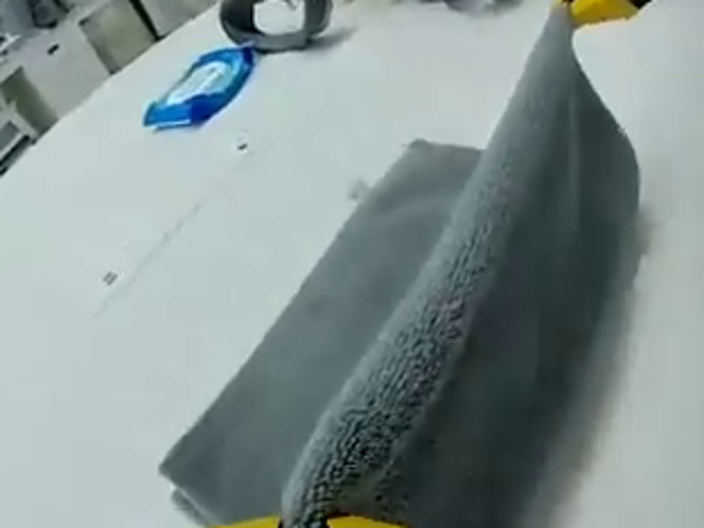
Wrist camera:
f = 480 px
How far off is the surface at (465, 77) from the surface at (44, 48)? Use centimetres. Number only.
248.3
If you stretched a string from the surface at (89, 384) straight to the surface at (341, 441), how long would it be? Use centimetres. Number only.
31.5
Distance from camera to the surface at (44, 48): does it exceed 120 cm?
yes
From the camera, how far is the surface at (229, 366)? Use centimetres. Number only.
32.0
